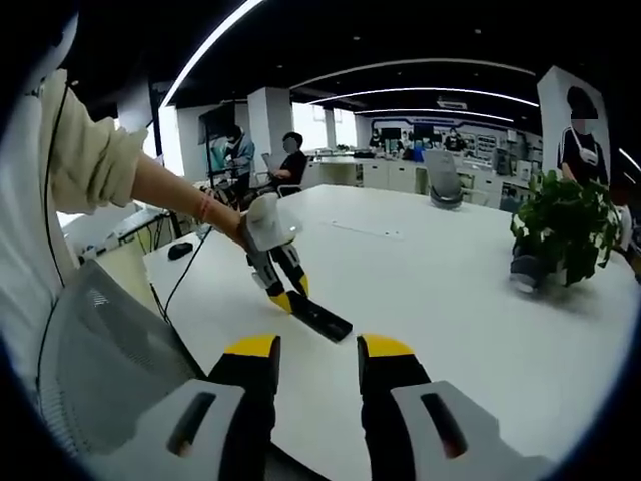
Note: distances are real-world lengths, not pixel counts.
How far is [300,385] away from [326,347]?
0.252ft

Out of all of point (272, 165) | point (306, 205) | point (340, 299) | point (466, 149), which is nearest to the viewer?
point (340, 299)

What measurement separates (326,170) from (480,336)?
2966 millimetres

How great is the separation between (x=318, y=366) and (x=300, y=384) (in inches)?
1.55

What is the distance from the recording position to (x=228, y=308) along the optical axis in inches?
15.44

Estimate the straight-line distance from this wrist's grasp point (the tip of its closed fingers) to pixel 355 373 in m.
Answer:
0.18

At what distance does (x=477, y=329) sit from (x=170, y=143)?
4184mm

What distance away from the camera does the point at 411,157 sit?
2298 millimetres

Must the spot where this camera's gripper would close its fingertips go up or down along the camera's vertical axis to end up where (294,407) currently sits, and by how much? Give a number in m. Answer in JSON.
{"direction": "down", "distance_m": 0.159}

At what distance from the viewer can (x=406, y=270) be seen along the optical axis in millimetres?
461

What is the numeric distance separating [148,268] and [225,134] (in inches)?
45.23

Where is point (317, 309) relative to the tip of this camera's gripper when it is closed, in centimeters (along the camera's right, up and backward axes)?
(-1.2, -6.5, -23.3)

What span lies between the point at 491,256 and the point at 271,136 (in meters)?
3.46

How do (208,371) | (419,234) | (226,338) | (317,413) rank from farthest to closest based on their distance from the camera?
(419,234), (226,338), (208,371), (317,413)

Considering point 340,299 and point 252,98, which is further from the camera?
point 252,98

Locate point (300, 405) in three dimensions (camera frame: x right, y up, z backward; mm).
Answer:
(-23, -212, -211)

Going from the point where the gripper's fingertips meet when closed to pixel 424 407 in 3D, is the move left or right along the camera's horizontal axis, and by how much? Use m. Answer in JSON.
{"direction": "right", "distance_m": 0.025}

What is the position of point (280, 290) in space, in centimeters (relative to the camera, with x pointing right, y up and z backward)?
(-6.5, -8.5, -35.4)

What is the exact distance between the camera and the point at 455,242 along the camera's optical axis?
21.66 inches

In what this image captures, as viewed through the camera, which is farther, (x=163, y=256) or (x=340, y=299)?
(x=163, y=256)

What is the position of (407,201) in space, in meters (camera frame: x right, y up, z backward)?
(0.423, 0.187, -0.935)

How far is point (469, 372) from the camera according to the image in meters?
0.21

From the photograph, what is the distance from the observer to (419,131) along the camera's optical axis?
298.0cm

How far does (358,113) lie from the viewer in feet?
13.33

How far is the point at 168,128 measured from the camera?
2580 millimetres

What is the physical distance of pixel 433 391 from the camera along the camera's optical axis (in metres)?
0.06

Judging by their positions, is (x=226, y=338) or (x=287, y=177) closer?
(x=226, y=338)
